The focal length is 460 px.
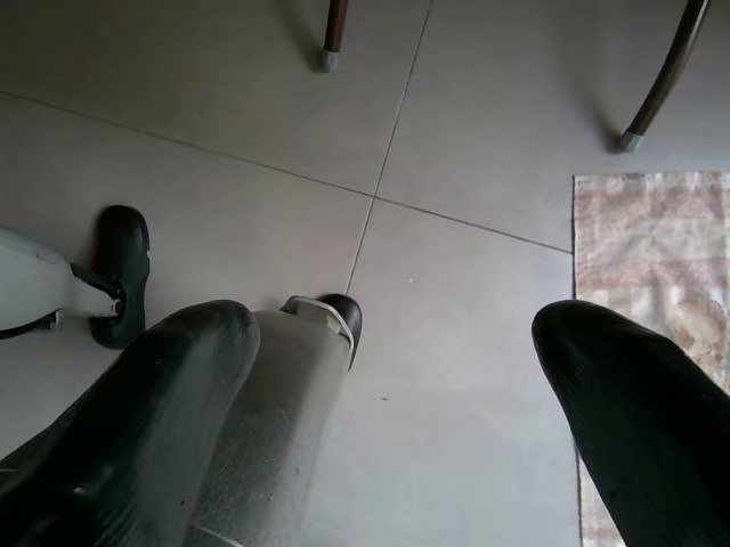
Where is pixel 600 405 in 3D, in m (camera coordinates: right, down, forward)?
(0.040, 0.023, 0.078)

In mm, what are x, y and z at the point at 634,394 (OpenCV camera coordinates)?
(40, 19, 69)

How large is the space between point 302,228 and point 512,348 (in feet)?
1.083

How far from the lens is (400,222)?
2.069 ft

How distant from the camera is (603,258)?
63.1cm

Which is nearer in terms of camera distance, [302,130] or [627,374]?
[627,374]

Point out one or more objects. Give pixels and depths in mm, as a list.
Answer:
- tiled floor (456, 137): 628 mm

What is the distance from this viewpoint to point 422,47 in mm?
627

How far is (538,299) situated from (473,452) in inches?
9.03

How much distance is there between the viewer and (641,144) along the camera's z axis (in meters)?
0.626

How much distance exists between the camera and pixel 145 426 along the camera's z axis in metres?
0.059

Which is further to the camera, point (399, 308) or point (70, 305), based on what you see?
point (399, 308)

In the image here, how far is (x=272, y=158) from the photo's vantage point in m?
0.633

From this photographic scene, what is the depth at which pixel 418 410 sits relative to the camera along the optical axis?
2.083 feet

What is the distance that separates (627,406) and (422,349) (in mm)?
571

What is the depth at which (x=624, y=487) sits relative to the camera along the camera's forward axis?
7.4cm

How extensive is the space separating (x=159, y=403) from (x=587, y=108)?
693mm

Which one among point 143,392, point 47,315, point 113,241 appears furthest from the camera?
point 113,241
